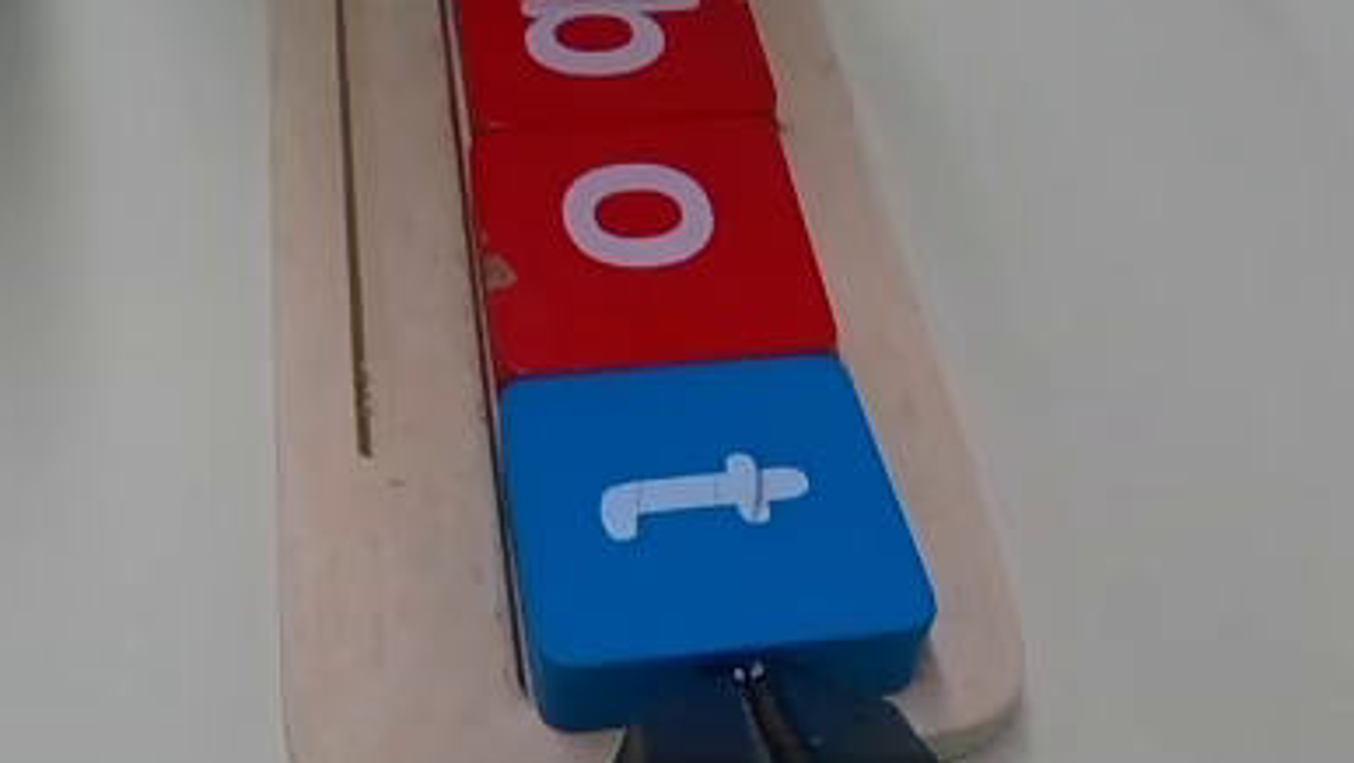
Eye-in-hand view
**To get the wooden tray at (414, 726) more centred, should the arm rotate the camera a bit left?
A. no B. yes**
B

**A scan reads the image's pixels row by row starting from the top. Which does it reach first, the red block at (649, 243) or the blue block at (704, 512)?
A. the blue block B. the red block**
B

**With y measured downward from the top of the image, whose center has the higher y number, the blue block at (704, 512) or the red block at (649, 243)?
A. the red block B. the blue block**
B

